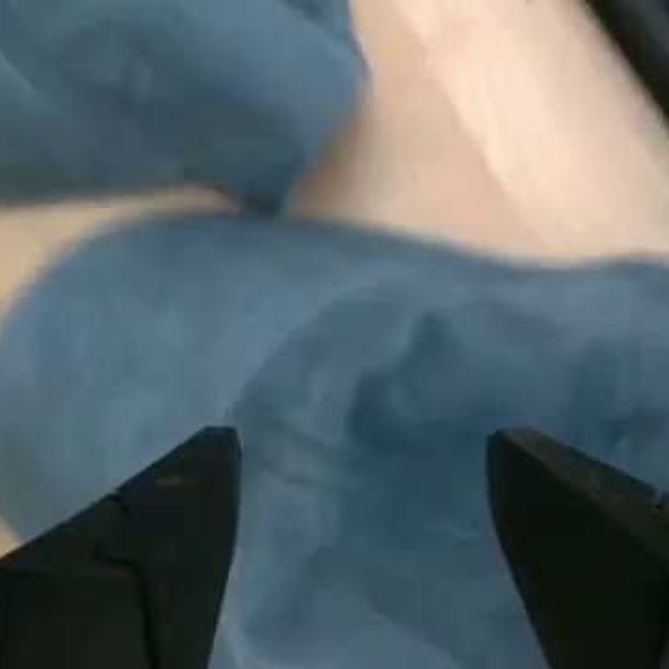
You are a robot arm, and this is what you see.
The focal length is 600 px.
Compared with the fingertips, the grey cloth at (8, 101) sits off to the side by 10.9 cm left.
In end-effector coordinates, the vertical delta from the gripper's pointing axis to the grey cloth at (8, 101) is 6.0 cm up.
Looking down the gripper's axis, the fingertips are behind the grey cloth at (8, 101) by 11.6 cm.
